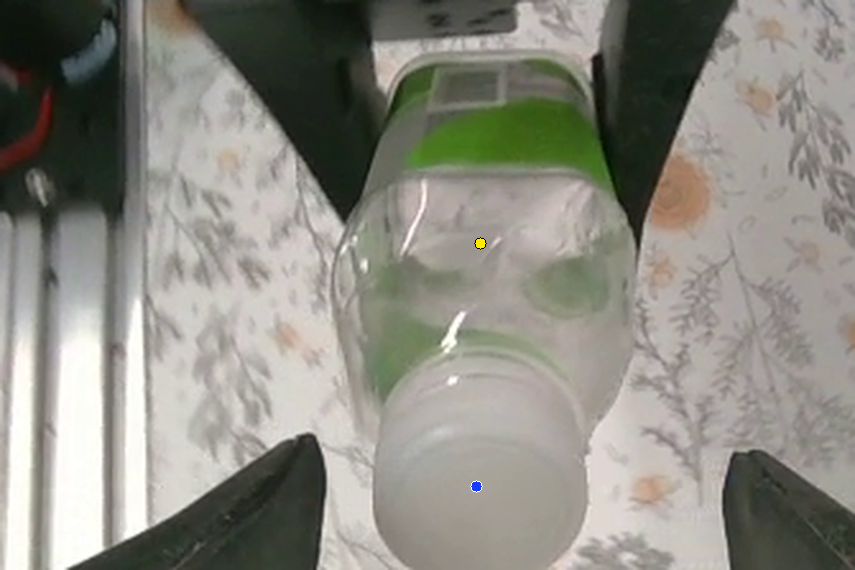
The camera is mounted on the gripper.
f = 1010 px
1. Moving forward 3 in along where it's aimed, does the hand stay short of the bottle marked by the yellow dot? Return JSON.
{"value": false}
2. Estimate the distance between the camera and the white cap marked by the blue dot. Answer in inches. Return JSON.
{"value_in": 5.8}
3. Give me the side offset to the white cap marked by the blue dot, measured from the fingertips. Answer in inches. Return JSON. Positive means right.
{"right_in": -0.3}
